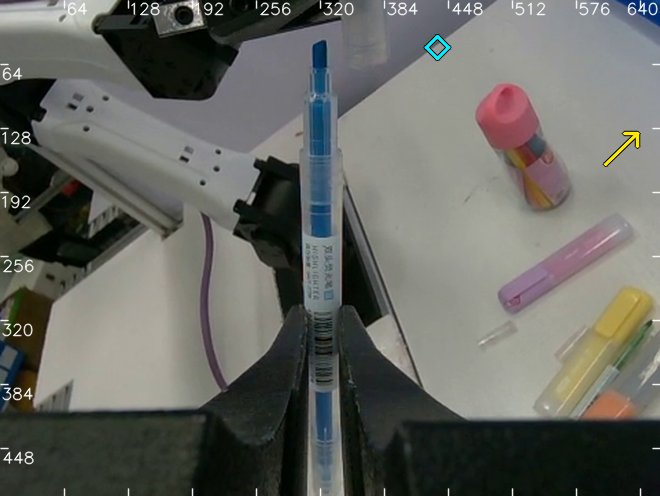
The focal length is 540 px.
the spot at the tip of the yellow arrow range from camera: 47.0 centimetres.
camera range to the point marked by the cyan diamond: 70.7 centimetres.
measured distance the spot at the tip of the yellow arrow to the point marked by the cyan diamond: 31.6 centimetres.
